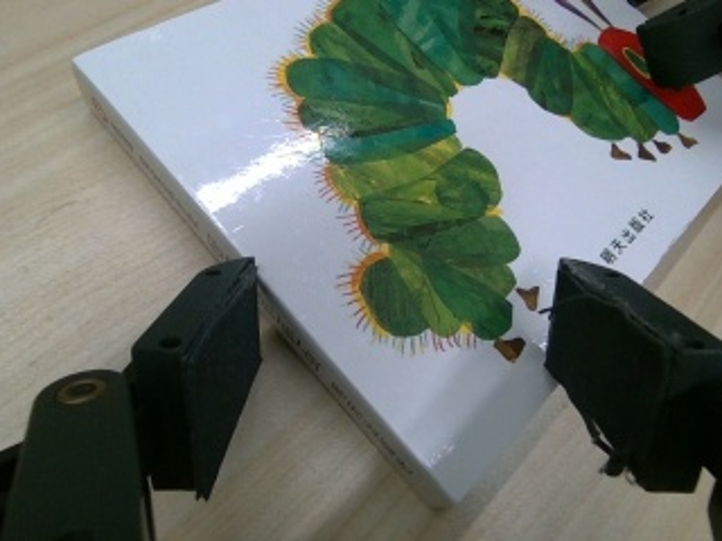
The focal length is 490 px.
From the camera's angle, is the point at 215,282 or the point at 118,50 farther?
the point at 118,50

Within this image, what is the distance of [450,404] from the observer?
9.1 cm

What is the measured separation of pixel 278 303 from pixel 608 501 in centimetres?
9.0

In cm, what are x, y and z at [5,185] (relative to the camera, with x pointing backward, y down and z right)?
(-11.6, -2.0, -8.4)

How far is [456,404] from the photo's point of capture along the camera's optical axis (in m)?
0.092

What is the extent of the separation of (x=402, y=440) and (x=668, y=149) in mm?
134

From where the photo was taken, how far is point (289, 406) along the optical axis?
108 millimetres

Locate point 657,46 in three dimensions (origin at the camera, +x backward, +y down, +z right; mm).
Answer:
(-153, -71, 94)

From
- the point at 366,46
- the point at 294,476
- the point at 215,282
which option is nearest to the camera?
the point at 215,282

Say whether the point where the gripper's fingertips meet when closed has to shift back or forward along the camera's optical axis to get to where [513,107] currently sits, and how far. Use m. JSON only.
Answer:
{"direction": "forward", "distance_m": 0.026}

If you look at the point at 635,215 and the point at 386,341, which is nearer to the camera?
the point at 386,341

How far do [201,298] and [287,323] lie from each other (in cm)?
2.2

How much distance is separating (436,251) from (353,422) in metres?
0.042

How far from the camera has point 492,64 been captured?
0.149 metres

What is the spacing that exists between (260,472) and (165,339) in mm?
49

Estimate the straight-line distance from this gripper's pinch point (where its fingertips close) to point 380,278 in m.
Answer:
0.017

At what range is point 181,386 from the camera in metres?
0.062

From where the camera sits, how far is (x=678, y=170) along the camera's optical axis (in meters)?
0.154

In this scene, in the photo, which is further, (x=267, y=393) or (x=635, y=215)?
(x=635, y=215)

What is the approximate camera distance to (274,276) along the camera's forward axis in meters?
0.094

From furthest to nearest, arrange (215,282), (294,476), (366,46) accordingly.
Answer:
(366,46), (294,476), (215,282)

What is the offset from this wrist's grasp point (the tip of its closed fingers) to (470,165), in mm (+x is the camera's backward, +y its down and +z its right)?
(-9, -34, 17)

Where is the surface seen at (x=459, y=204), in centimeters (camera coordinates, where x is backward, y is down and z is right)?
(-11.3, -1.5, 2.3)

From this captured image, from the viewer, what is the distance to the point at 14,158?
0.390ft

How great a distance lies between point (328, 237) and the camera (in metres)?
0.100

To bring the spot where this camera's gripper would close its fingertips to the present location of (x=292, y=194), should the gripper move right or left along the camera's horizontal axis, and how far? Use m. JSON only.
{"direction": "left", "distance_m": 0.025}
